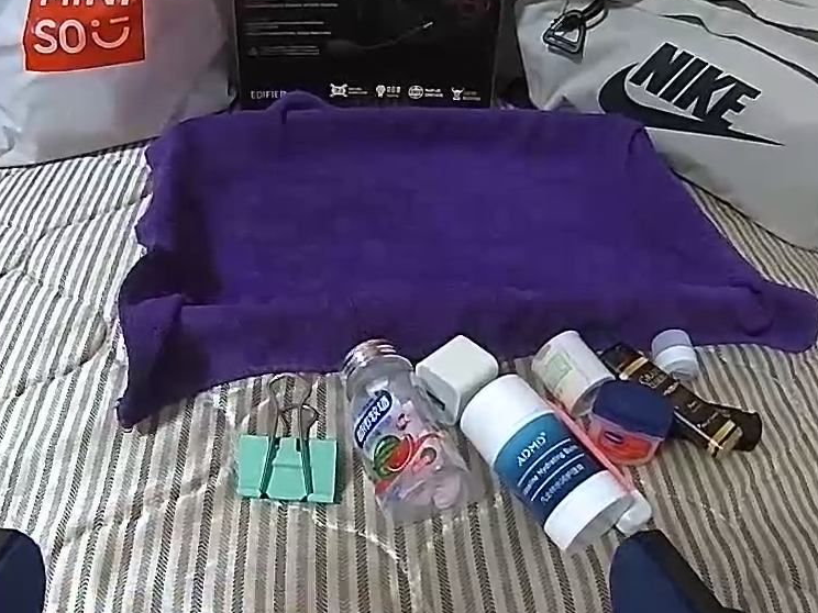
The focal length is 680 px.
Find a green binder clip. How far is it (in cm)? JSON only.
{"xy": [287, 464], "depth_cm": 27.9}
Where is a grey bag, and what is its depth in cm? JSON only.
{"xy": [782, 87], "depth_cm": 36.5}
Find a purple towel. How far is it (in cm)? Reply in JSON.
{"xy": [299, 231], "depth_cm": 40.7}
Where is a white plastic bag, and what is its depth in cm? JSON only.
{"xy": [79, 33], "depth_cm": 39.8}
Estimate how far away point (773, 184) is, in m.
0.398
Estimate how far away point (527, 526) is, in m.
0.268
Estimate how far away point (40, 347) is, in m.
0.348
